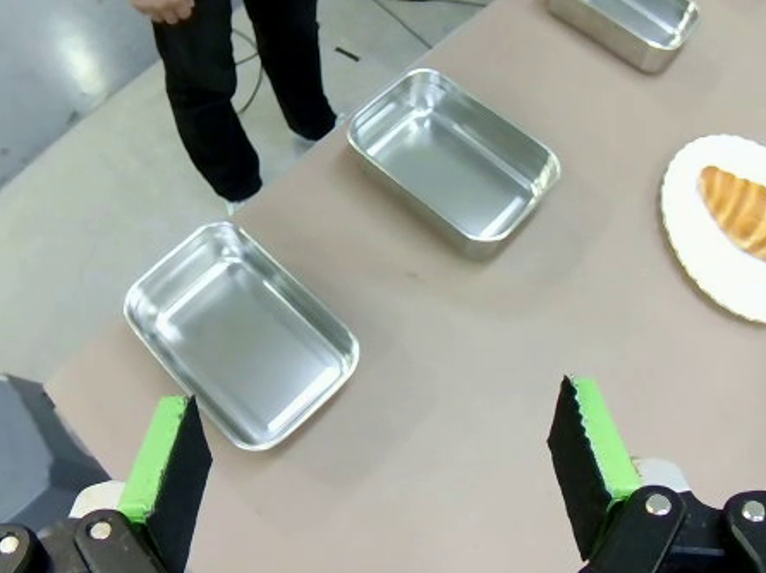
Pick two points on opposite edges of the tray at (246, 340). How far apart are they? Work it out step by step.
Physical span ≈ 13.0 cm
Edges: (183, 386), (296, 281)
Apparent span = √((296 - 183)² + (386 - 281)²) = 154 px
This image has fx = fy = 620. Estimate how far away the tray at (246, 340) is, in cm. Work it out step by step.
Distance = focal length · physical span / apparent span = 620 · 13.0 / 154 = 52.3 cm
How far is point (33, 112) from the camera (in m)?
1.91
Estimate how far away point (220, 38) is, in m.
1.14
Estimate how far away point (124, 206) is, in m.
1.72
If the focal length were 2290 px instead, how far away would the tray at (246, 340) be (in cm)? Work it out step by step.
Distance = focal length · physical span / apparent span = 2290 · 13.0 / 154 = 193.3 cm
